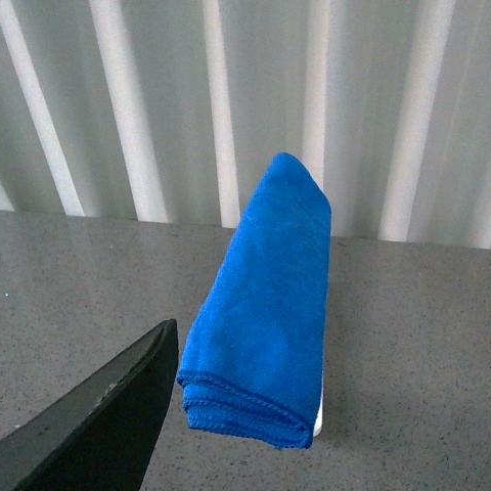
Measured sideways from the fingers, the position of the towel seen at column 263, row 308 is 40 mm left.
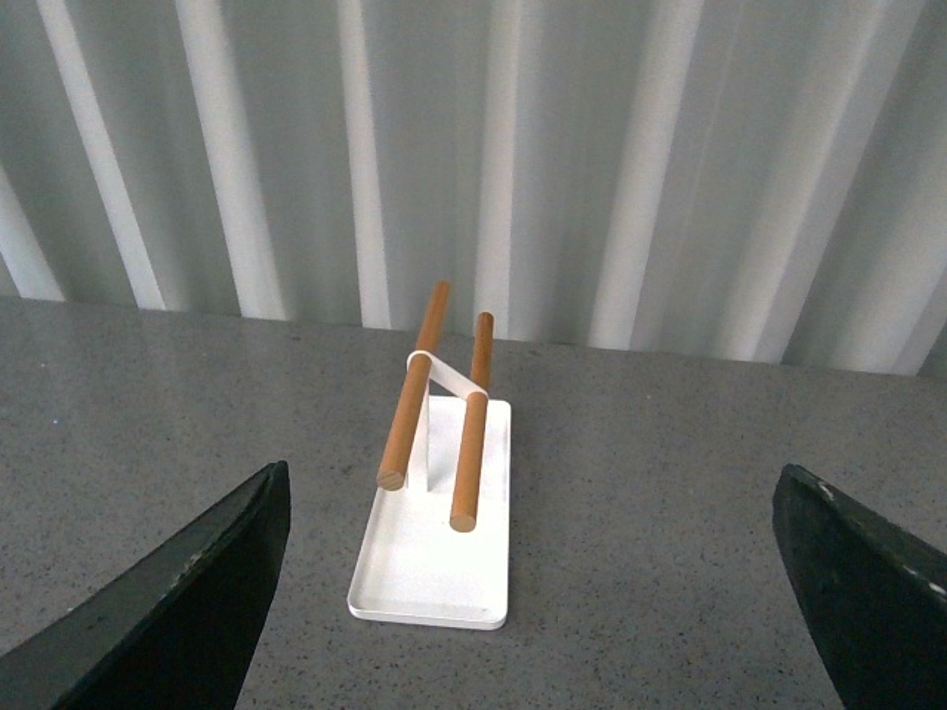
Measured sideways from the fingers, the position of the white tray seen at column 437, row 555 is 35 mm left.
